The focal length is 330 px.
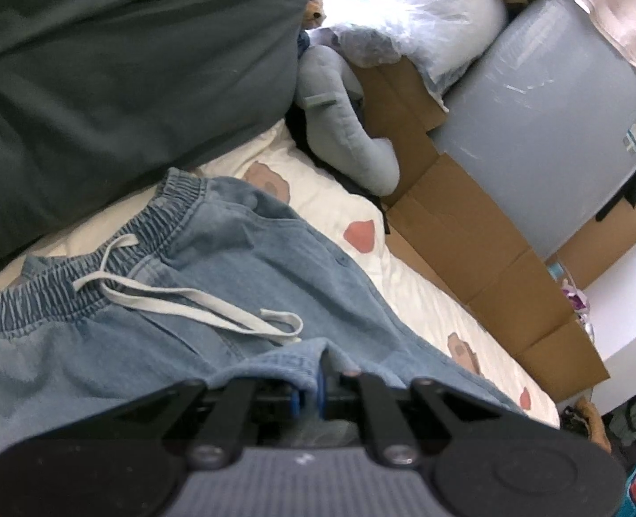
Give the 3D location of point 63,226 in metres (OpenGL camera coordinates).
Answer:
(-0.231, 0.034, -0.235)

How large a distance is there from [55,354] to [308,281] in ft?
0.81

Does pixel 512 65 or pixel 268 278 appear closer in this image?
pixel 268 278

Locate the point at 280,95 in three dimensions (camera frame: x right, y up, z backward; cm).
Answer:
(-4.6, 21.4, -39.2)

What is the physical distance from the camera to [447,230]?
0.66 meters

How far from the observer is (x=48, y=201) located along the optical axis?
0.658 ft

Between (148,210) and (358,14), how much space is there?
0.50 m

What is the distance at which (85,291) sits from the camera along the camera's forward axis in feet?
0.65

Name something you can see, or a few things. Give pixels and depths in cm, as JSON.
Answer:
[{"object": "plastic bag", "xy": [418, 16], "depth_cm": 46.4}, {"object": "white drawstring", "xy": [183, 304], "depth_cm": 24.6}, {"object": "dark green garment", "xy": [107, 78], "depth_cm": 19.3}, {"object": "grey plush toy", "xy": [342, 126], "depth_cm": 44.5}, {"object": "grey suitcase", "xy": [551, 122], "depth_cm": 52.6}, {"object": "cream printed bedsheet", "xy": [422, 295], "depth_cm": 51.4}]

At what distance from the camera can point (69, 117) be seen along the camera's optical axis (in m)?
0.18

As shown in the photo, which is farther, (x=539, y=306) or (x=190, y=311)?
(x=539, y=306)

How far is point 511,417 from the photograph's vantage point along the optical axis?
6.2 cm

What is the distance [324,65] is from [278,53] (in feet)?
0.37

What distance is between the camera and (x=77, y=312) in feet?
0.62

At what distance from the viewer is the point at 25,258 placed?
7.58 inches

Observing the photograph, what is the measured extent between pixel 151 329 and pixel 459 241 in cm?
61.6

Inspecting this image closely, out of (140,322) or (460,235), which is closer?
(140,322)

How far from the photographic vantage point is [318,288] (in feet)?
1.13
